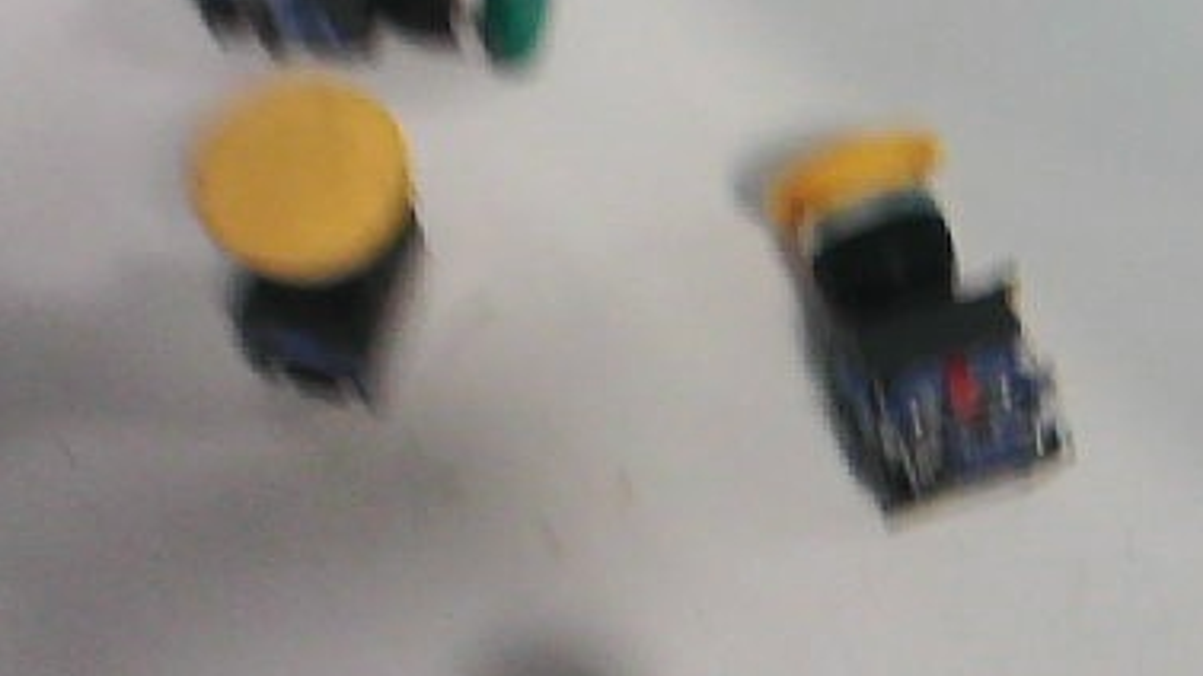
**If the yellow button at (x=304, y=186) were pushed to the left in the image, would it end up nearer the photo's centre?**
no

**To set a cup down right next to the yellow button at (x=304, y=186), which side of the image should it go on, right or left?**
left

